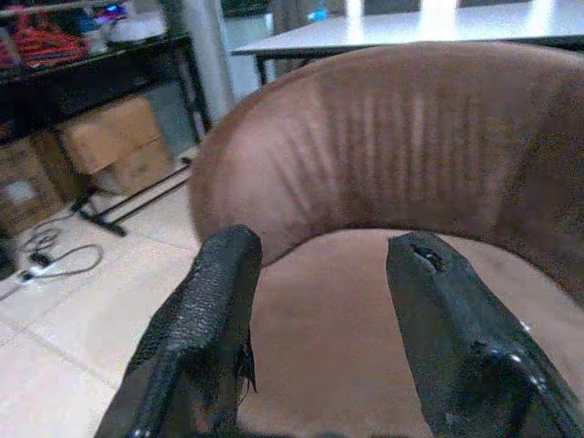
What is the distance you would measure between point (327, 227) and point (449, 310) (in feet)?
2.54

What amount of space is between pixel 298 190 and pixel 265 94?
21.4 cm

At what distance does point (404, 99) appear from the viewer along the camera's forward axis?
0.74 m

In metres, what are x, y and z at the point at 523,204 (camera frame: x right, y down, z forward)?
(0.414, -0.026, 0.665)

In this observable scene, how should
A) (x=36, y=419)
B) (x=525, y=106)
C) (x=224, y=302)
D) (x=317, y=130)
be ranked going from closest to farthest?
1. (x=224, y=302)
2. (x=525, y=106)
3. (x=317, y=130)
4. (x=36, y=419)

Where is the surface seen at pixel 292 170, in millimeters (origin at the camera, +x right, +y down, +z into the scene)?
(-2, -101, 767)

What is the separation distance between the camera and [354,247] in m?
0.78

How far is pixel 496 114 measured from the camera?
675 millimetres

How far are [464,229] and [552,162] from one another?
0.20 metres

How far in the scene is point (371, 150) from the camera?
2.539 feet

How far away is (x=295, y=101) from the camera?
2.541 feet

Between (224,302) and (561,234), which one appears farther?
(561,234)

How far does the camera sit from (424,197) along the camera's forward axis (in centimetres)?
76.6

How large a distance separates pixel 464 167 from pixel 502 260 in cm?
18.9

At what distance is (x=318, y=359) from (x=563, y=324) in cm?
37.4

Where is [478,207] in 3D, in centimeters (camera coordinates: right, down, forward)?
(36.3, -2.3, 72.6)

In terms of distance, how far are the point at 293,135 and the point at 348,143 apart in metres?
0.12

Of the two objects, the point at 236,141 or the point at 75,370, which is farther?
the point at 75,370

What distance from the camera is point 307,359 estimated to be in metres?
0.55

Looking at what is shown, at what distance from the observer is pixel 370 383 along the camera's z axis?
50.3cm

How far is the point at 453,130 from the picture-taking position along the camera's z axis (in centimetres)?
71.4

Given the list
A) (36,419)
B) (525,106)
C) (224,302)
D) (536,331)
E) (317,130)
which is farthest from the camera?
(36,419)

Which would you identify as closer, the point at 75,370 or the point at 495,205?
the point at 495,205
